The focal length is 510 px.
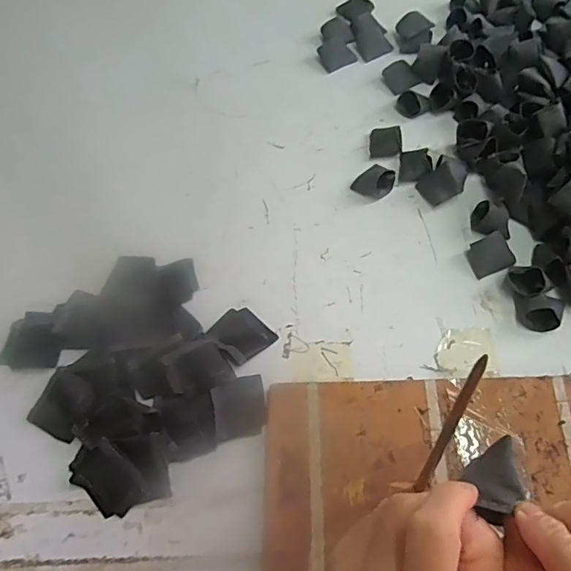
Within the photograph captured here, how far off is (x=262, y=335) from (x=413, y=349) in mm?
140

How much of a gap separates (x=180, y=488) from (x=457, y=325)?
11.13 inches

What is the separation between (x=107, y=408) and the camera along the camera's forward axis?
1.432 ft

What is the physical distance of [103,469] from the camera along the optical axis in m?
0.416

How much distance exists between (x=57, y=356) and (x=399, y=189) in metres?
0.383

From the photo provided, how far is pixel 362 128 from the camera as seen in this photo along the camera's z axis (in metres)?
0.615

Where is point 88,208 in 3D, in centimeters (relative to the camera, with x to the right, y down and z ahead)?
(-21.7, -8.5, 59.0)

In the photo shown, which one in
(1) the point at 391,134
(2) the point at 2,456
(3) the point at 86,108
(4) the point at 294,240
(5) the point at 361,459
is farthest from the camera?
(3) the point at 86,108

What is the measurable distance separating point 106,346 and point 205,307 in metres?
0.094

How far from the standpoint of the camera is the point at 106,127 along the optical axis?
0.663 metres

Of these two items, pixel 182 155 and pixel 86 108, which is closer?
pixel 182 155

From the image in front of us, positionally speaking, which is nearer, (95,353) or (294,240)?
(95,353)

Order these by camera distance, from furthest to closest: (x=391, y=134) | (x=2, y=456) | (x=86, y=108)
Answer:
(x=86, y=108)
(x=391, y=134)
(x=2, y=456)

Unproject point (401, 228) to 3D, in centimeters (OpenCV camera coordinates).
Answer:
(12.3, -6.0, 52.8)

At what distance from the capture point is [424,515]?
0.186 meters

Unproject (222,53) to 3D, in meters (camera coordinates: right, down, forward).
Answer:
(-0.083, -0.310, 0.707)

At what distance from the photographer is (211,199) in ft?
1.889

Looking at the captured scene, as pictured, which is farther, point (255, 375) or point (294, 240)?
point (294, 240)

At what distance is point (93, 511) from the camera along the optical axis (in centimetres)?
41.0

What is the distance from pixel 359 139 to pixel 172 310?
303 mm

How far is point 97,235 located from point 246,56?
321mm

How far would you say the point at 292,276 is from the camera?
1.677 ft

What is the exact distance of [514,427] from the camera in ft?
1.296
